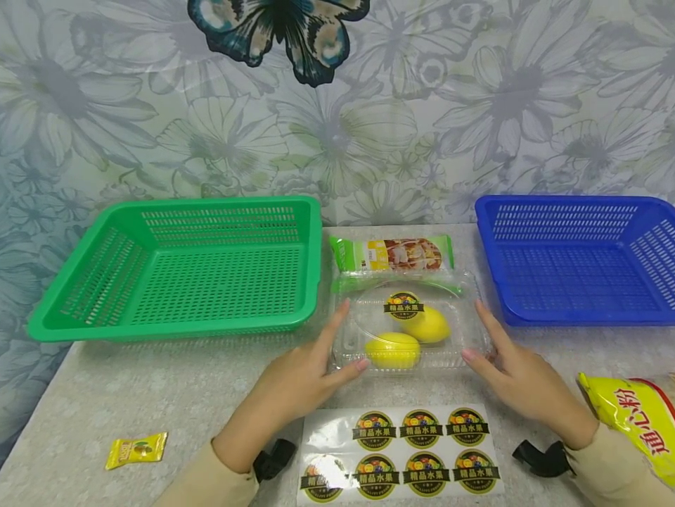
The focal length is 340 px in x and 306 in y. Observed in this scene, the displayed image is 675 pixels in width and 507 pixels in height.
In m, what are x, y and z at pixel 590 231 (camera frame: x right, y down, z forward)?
(0.470, -0.045, 0.574)

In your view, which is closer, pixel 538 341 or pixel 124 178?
pixel 538 341

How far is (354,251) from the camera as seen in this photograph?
1.892 ft

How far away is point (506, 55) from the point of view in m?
0.393

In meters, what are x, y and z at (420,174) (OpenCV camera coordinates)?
(0.141, -0.150, 0.561)

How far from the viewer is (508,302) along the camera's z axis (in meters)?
0.520

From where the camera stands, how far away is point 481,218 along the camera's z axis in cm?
52.4

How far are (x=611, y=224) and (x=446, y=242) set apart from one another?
0.309 metres

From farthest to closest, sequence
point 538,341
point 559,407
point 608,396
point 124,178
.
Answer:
point 124,178
point 538,341
point 608,396
point 559,407

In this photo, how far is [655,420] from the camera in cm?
35.9

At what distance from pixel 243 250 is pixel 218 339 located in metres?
0.181

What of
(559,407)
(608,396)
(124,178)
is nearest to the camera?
(559,407)

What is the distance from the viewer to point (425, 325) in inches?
18.24

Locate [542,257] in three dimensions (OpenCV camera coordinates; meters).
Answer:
(0.375, 0.009, 0.578)

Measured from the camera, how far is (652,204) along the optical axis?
1.698 ft

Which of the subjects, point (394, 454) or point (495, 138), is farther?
point (495, 138)

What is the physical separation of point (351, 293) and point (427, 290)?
0.429ft

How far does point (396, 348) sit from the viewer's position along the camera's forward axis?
46.1cm

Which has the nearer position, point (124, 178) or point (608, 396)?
point (608, 396)

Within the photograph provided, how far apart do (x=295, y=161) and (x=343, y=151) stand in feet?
0.292

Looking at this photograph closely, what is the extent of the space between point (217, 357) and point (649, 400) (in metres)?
0.574

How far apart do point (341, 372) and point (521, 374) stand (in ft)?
0.665

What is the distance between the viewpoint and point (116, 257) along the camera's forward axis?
1.927ft
